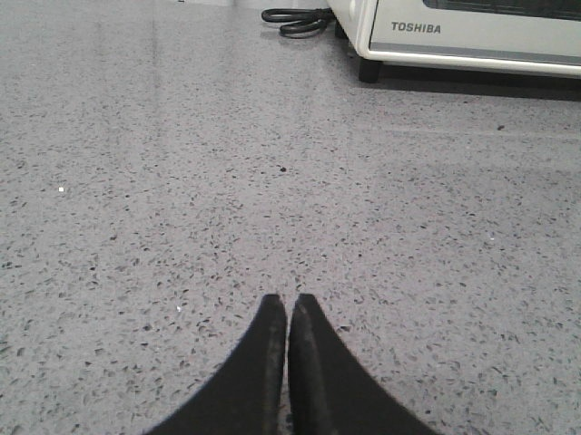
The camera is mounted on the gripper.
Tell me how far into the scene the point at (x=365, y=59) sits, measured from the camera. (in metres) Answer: 0.376 meters
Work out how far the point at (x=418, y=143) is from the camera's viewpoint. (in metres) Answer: 0.303 meters
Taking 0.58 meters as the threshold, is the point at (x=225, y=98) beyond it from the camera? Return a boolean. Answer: False
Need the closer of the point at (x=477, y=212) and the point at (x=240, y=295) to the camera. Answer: The point at (x=240, y=295)
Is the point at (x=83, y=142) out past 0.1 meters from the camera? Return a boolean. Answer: True
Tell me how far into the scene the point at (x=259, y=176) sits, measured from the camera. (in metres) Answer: 0.251 meters
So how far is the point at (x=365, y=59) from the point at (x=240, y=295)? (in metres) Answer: 0.265 meters
